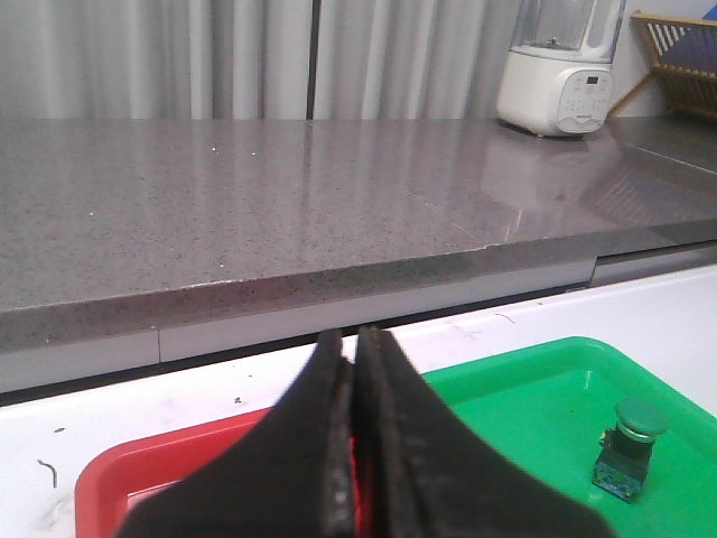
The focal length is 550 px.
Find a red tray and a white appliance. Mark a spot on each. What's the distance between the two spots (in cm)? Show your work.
Red tray: at (138, 467), depth ≈ 40.9 cm
White appliance: at (556, 86), depth ≈ 117.6 cm
Gap in the image plane ≈ 76.7 cm
Depth gap = 117.6 - 40.9 = 76.7 cm
Straight-line distance = √(gap in the image plane² + depth gap²) = √(76.7² + 76.7²) = 108.5 cm
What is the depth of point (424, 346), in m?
0.614
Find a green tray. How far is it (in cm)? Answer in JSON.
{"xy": [541, 400], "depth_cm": 54.2}
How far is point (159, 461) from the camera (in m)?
0.416
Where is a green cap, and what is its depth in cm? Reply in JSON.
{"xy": [645, 420], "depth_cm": 42.6}
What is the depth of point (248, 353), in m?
0.587
